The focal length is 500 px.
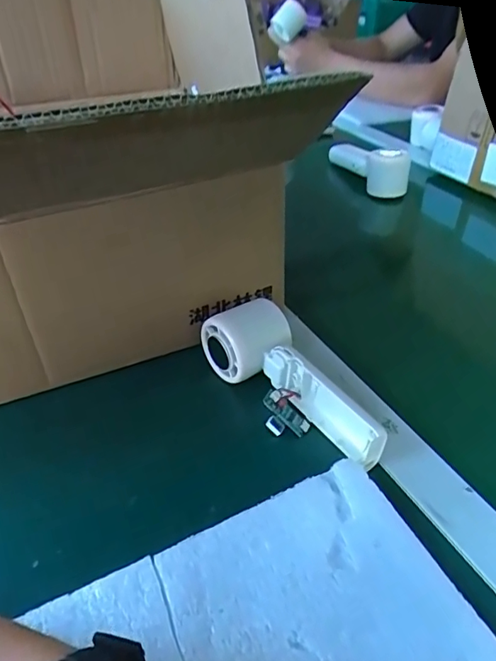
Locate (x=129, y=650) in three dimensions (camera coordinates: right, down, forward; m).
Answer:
(-0.050, 0.135, 0.212)

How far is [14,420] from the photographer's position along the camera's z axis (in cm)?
39.1

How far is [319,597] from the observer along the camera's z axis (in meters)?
0.269

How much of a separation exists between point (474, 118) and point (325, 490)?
0.603m

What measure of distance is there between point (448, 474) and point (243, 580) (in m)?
0.159

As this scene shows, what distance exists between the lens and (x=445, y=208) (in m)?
0.760

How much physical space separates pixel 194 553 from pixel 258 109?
249 millimetres

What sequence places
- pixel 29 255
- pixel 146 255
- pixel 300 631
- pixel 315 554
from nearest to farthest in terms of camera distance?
pixel 300 631, pixel 315 554, pixel 29 255, pixel 146 255

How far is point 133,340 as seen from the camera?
0.415 metres

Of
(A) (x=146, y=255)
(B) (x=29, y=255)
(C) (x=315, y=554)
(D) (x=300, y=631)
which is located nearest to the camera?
(D) (x=300, y=631)

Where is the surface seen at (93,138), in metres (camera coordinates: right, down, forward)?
(-0.073, -0.091, 0.237)

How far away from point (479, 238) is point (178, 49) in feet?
1.577

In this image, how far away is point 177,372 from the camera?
430 millimetres

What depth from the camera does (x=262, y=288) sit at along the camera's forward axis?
1.429 feet

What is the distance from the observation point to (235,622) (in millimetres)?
260

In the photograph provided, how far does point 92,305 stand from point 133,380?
0.077 metres

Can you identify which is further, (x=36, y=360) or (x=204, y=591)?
(x=36, y=360)

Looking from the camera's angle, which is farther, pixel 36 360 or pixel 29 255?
pixel 36 360

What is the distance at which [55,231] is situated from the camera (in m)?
0.318

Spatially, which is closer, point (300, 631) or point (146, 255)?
point (300, 631)

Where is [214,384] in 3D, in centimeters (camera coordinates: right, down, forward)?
(-2.9, 4.6, 42.7)

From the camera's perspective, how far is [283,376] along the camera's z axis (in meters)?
0.381

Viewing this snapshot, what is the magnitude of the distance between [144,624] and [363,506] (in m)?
0.140
